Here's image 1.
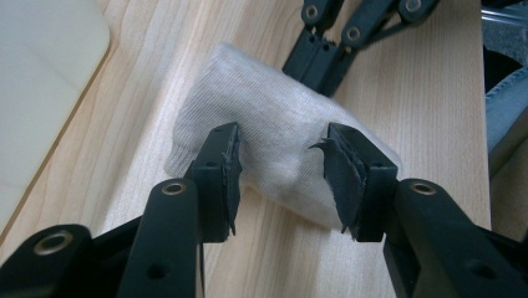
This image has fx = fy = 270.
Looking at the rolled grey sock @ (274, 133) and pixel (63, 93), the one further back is pixel (63, 93).
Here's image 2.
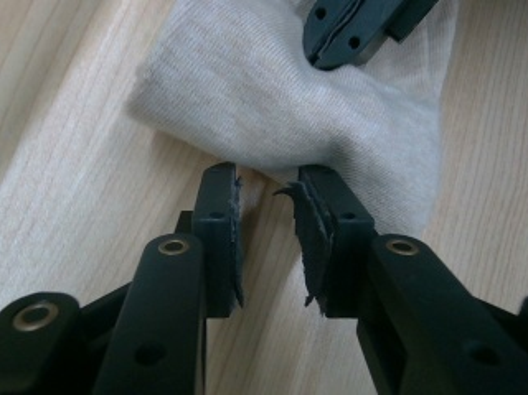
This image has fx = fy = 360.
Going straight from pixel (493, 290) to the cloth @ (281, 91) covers 9.9cm.
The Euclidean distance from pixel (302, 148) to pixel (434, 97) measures 7.2cm.
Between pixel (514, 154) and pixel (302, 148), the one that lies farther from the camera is pixel (514, 154).
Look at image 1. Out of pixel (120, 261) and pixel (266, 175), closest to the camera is pixel (120, 261).
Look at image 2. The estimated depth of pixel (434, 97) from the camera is 13.0cm.
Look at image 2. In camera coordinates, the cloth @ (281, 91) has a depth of 8.6cm.
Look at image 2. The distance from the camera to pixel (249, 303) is 10.7cm.
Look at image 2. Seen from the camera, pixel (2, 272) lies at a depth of 9.5cm.
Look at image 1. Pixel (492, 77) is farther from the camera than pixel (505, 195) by 5.7cm.
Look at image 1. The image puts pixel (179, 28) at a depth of 17.4cm.
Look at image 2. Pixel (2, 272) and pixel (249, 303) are 7.1cm apart.
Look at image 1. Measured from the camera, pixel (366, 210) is 7.3cm away.
